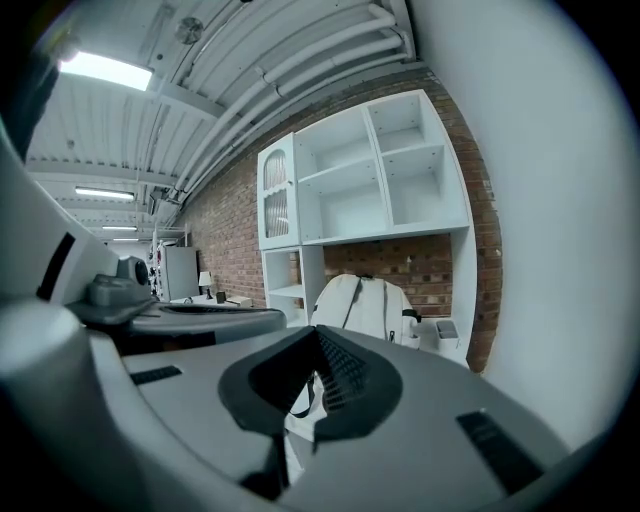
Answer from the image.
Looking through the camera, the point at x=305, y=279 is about 73.1 centimeters away.
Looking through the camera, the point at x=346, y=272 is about 92.8 centimeters away.
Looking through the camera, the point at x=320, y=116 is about 101.7 centimeters away.
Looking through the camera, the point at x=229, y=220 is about 166.0 centimeters away.
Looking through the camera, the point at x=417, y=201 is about 65.8 centimeters away.
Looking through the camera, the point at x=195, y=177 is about 182.4 centimeters away.
